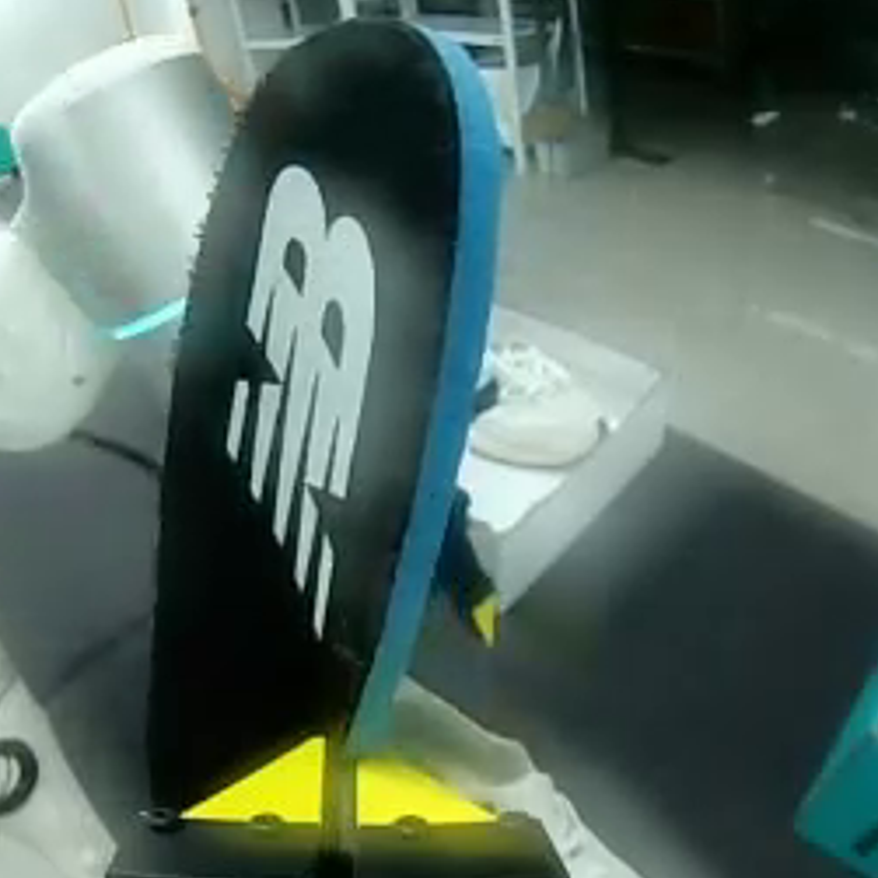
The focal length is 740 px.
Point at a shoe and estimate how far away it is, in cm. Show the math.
Location: (540, 428)
Endpoints: (529, 465), (552, 363)
Span in the image = sqrt((552 - 529)^2 + (465 - 363)^2) = 105 px
Actual span ≈ 11.2 cm
Distance from the camera = focal length * actual span / span in the image = 740 * 11.2 / 105 = 78.9 cm
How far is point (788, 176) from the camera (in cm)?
315.1
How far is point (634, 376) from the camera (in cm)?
72.7
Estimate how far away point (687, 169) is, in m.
3.311
